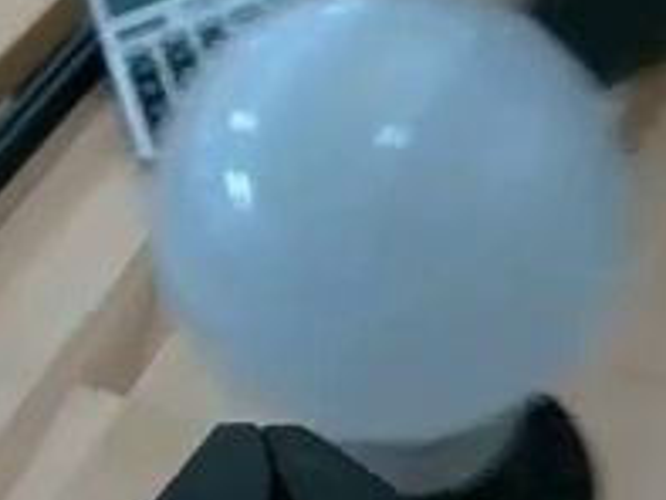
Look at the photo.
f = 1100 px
Query: Is the gap between the camera and the spot at (153, 427) smaller than 30 cm? Write 1 for yes and 0 for no.
Result: 0
Query: what depth is the spot at (49, 217) at
[cm]
Result: About 57.5 cm
Query: Estimate the true distance between the spot at (126, 15) and the spot at (49, 217). [cm]
Result: About 14.1 cm
Query: closer to camera: the spot at (387, 160) or the spot at (126, 15)?
Result: The spot at (387, 160)
Query: Which is farther away in this picture, the spot at (218, 190) or the spot at (38, 258)?
Result: The spot at (38, 258)
Query: Give the 3D distance separating the spot at (218, 190) and the spot at (387, 160). [cm]
Result: About 2.2 cm
Query: Guess how far the spot at (8, 224) is from the lens. [cm]
Result: About 57.6 cm
